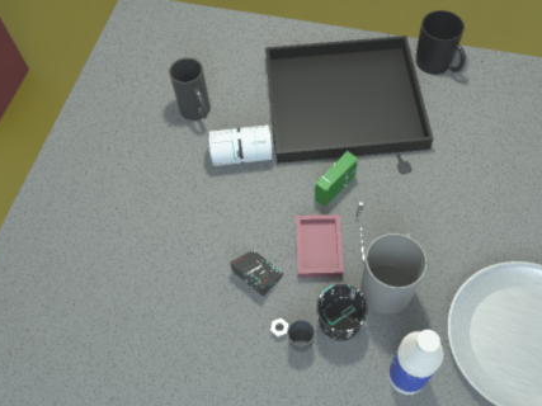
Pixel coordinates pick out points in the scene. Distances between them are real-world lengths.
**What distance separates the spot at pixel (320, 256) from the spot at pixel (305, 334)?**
14 cm

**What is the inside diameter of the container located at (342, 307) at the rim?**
8 cm

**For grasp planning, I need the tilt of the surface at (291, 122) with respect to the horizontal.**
0°

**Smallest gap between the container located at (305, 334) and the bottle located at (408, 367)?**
13 cm

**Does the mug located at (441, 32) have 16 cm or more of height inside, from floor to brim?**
No

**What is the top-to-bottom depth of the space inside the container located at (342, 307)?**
6 cm

